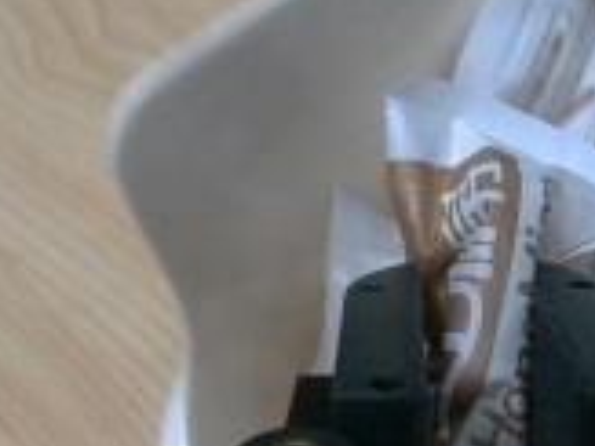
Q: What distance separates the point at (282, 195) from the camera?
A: 12.3 centimeters
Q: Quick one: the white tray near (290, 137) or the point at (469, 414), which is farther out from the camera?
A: the white tray near (290, 137)
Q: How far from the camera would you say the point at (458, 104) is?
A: 10.8 centimeters
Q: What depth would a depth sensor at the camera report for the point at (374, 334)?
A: 8.6 centimeters
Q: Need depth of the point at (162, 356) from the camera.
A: 20.8 centimeters
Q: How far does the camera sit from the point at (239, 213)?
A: 12.1 centimeters
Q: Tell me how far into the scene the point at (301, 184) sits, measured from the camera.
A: 12.4 centimeters
